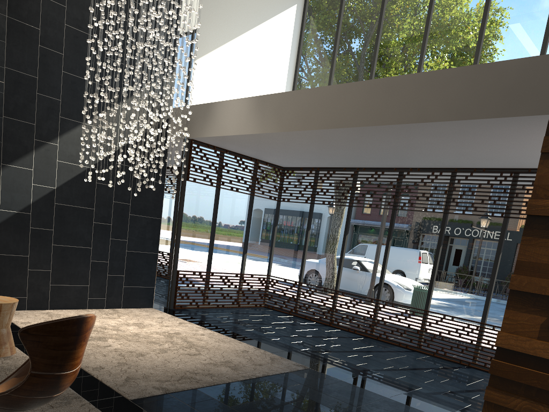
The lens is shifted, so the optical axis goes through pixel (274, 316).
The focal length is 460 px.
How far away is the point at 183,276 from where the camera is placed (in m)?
7.94

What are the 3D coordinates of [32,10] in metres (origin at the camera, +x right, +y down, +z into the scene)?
(-2.92, -3.69, 5.58)

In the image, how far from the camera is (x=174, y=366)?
4.77m

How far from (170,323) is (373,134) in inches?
147

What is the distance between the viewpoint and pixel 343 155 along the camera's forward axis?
7.03 metres

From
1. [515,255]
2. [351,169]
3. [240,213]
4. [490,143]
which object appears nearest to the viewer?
[490,143]

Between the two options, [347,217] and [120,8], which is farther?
[347,217]

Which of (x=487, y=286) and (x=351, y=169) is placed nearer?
(x=487, y=286)

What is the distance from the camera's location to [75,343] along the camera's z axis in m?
2.38

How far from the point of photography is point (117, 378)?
13.7 ft

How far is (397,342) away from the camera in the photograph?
746 cm

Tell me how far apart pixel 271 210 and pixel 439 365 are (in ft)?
14.9

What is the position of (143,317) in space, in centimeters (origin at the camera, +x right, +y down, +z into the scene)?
(-195, 0, 690)

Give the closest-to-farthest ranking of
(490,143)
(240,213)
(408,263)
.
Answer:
(490,143) → (408,263) → (240,213)

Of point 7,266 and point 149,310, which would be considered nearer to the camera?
point 7,266

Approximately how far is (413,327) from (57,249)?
17.8ft

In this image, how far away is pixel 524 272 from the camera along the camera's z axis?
1450 mm

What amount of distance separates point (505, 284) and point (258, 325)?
371 centimetres

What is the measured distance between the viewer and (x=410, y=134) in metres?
5.24

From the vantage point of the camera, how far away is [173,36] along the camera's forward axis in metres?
5.41

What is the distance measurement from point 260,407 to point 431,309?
4146 mm

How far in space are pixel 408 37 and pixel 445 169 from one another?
7.41 ft

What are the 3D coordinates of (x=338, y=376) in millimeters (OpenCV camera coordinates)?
(727, 676, 5287)
